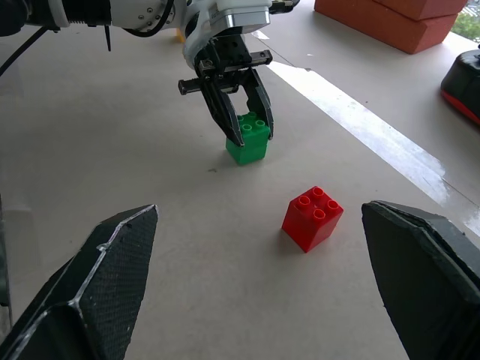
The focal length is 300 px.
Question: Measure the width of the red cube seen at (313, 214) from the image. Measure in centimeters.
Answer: ~4.4 centimeters.

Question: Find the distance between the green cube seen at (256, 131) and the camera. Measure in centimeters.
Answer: ~27.6 centimeters.

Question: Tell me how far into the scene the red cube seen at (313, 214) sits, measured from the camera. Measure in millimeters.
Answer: ~210 millimeters.

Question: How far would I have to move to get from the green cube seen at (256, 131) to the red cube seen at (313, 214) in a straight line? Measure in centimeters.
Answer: ~10.3 centimeters.

